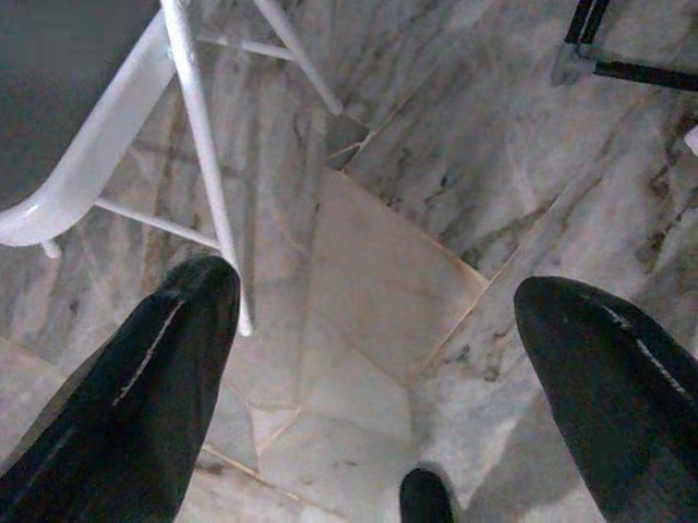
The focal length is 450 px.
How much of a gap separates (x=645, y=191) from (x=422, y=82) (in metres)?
0.384

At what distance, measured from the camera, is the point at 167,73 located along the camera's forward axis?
0.376 metres

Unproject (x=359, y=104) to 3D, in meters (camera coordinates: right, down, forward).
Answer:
(0.013, -0.266, 0.752)

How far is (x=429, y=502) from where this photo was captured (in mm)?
575

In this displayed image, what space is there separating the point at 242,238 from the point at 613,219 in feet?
1.866

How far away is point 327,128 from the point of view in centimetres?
74.9

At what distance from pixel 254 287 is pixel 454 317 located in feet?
1.021

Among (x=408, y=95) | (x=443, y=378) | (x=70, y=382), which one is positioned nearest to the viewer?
(x=70, y=382)

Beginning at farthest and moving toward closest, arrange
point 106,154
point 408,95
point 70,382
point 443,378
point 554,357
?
point 408,95 > point 443,378 > point 106,154 > point 554,357 > point 70,382

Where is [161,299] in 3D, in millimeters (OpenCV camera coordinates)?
(-32, 7, 74)

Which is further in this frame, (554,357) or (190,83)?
(190,83)

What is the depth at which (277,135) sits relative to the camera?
0.761 metres

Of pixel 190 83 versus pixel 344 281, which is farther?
pixel 344 281

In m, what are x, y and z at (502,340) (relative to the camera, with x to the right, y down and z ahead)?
(0.214, 0.115, 0.628)

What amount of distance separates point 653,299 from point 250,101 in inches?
28.03

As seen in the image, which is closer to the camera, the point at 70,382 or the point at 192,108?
the point at 70,382

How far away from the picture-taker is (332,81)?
0.771 meters

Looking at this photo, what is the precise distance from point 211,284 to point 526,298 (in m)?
0.067

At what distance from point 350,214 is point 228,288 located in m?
0.619

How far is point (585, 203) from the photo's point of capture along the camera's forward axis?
657mm

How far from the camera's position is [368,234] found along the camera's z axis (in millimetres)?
693

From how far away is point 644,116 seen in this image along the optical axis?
675 mm

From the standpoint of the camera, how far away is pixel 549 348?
0.290 ft
